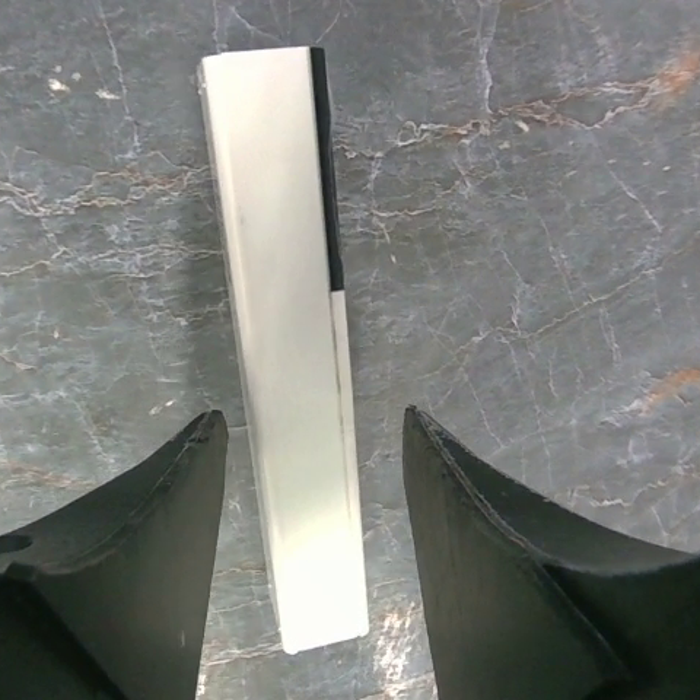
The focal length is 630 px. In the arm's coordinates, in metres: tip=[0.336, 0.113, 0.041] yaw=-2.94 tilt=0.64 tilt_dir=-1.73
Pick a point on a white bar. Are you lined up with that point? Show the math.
White bar: pixel (289, 317)
Spot straight below the gripper: (312, 423)
Offset right in the picture ≈ -0.005 m
Offset up in the picture ≈ 0.026 m
Picture right, in the arm's axes = (cos(yaw), sin(yaw)) = (cos(-2.94), sin(-2.94)) = (-0.980, -0.200)
Picture up, in the arm's axes = (-sin(yaw), cos(yaw)) = (0.200, -0.980)
Move = offset right × picture right + offset up × picture up = -0.005 × (-0.980, -0.200) + 0.026 × (0.200, -0.980) = (0.010, -0.024) m
Goal = tip + move = (0.336, 0.113) + (0.010, -0.024) = (0.346, 0.089) m
Length of the move = √(0.010² + (-0.024)²) = 0.026 m
Lined up (within 0.02 m)? 0.026 ≥ 0.02, so no
